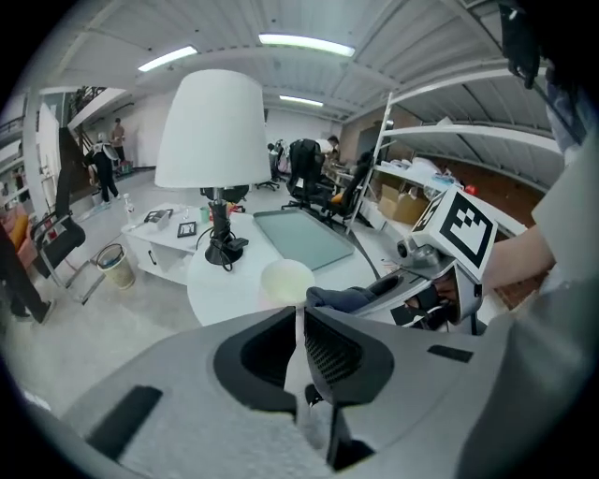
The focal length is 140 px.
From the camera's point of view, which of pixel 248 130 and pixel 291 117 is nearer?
pixel 248 130

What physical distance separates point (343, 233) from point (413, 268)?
1985mm

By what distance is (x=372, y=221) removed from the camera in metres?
2.290

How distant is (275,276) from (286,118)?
17.605 feet

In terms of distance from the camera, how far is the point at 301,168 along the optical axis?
1700mm

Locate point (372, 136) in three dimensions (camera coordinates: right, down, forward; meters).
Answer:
(1.170, -1.654, 1.844)

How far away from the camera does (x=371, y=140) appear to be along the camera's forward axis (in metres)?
1.882

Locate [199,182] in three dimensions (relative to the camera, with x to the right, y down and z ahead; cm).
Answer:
(-12.2, -6.8, 14.7)

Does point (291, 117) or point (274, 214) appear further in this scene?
point (291, 117)

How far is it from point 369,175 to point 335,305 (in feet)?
5.990

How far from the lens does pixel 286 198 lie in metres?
2.729

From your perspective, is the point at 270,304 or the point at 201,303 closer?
the point at 270,304

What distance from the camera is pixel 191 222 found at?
30.80 inches

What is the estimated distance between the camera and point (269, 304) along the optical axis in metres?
0.175

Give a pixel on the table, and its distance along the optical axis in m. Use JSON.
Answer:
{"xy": [224, 286], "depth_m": 0.257}

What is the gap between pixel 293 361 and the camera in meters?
0.171

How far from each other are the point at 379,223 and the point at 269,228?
215.0cm

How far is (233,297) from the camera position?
244mm
